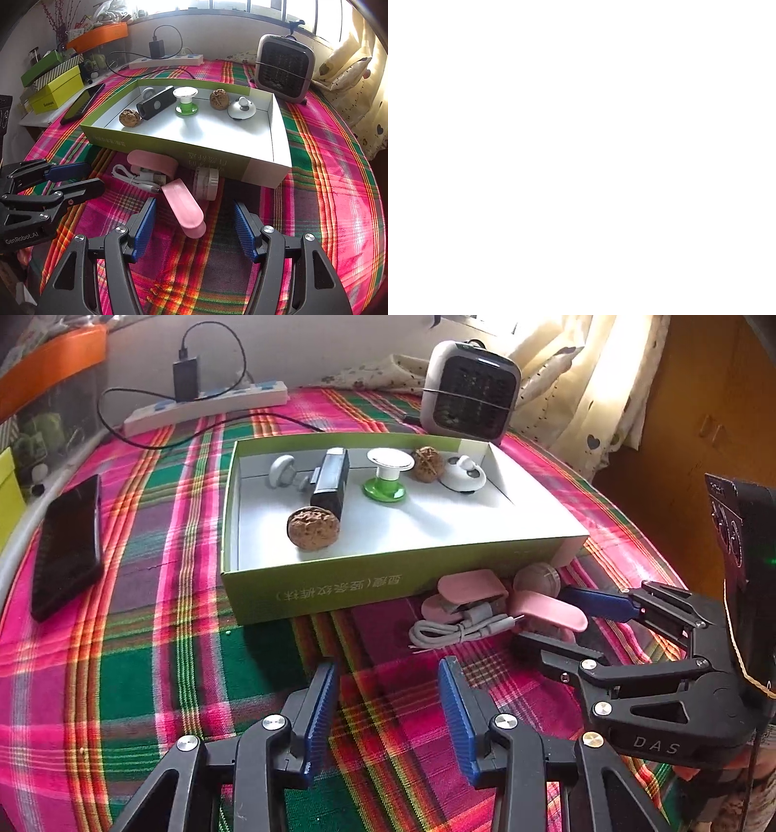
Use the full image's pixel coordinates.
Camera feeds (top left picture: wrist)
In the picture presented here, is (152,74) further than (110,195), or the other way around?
(152,74)

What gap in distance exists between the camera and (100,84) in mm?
313

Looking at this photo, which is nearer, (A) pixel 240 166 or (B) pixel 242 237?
(B) pixel 242 237

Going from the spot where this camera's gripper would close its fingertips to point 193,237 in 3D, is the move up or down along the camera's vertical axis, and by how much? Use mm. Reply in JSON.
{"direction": "down", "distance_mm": 20}

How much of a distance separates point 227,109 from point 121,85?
0.288 m

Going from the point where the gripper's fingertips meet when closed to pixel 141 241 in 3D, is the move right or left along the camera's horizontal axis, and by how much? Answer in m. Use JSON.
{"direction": "left", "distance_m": 0.031}

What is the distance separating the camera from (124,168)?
0.453ft

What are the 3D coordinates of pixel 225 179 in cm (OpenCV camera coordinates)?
(3.0, 1.6, 13.9)

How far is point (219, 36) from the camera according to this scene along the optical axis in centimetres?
40.3

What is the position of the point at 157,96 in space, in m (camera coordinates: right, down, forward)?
(-0.050, -0.094, 0.196)

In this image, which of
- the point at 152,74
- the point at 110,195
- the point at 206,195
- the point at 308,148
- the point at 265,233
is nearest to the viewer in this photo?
the point at 265,233

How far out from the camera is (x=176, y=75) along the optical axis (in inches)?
12.59

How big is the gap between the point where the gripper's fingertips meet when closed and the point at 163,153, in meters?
0.053

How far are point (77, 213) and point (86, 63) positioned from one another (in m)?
0.647

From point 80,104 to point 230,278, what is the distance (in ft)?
1.327

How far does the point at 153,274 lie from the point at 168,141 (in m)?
0.108

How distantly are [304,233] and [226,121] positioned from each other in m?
0.164

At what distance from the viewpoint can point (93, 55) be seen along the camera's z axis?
0.380 meters

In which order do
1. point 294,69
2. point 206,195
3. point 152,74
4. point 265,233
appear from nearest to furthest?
point 265,233, point 206,195, point 294,69, point 152,74

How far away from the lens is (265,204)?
0.397 feet

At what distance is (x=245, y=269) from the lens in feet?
0.287

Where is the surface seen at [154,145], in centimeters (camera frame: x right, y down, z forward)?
(-3.4, -1.5, 13.1)

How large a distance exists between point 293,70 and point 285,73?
0.057 ft

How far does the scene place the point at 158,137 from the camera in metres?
0.123

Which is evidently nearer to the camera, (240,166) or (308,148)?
(240,166)

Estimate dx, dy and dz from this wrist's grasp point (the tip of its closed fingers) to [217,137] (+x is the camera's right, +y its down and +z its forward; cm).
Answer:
(2.8, -6.6, 4.3)

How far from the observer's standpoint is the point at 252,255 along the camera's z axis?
64mm
